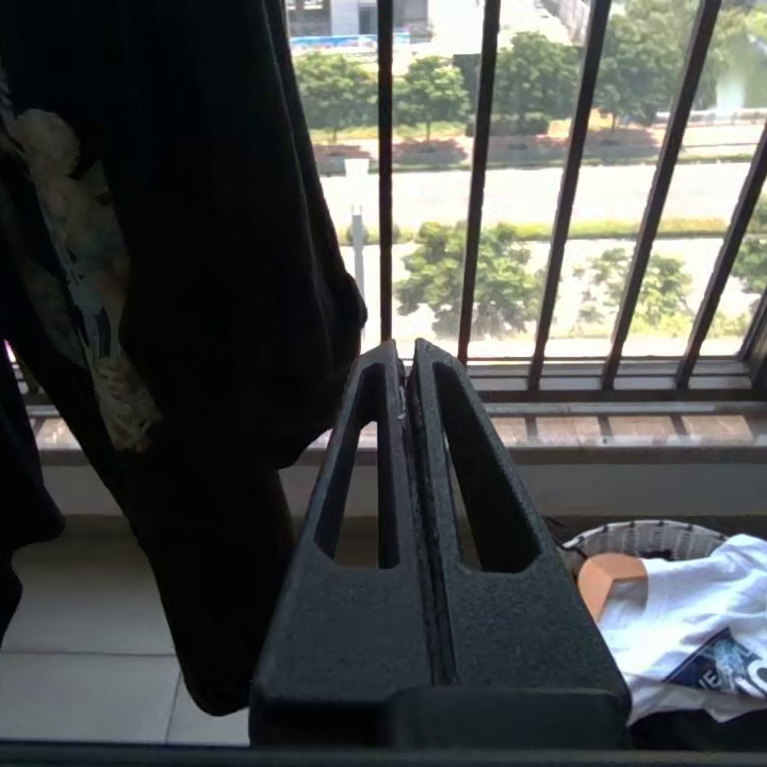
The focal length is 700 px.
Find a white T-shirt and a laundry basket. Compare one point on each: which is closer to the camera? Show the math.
White T-shirt: at (728, 640), depth ≈ 85.8 cm
Laundry basket: at (652, 539), depth ≈ 102.9 cm
Depths: 85.8 < 102.9
Answer: white T-shirt
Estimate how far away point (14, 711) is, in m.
1.26
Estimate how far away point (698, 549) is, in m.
1.01
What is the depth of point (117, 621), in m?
1.37
